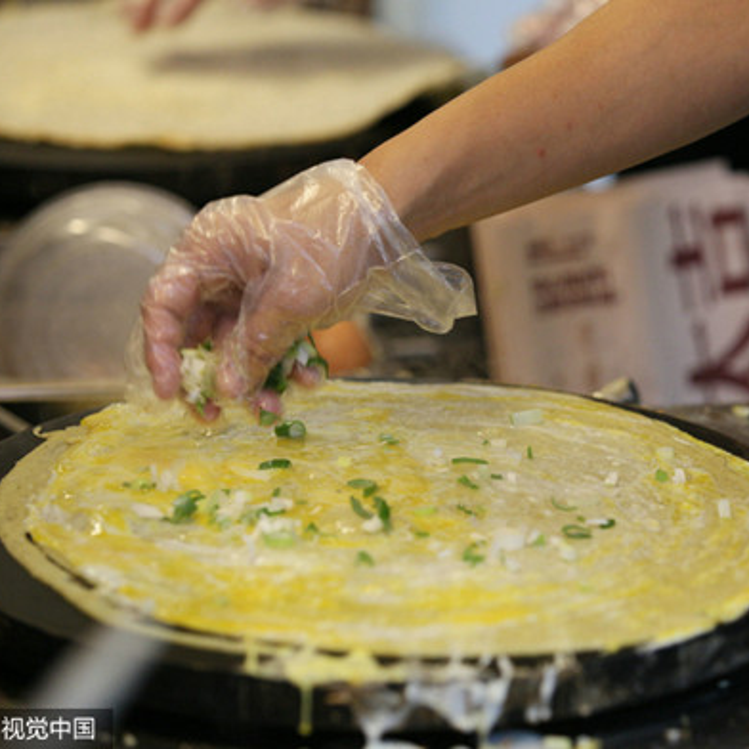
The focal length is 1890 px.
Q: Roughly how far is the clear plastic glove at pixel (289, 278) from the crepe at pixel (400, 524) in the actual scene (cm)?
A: Estimated: 14.1 cm.
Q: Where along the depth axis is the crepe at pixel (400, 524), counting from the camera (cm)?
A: Somewhere near 87.3 cm.
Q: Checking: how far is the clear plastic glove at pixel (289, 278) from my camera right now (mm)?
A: 925 mm.
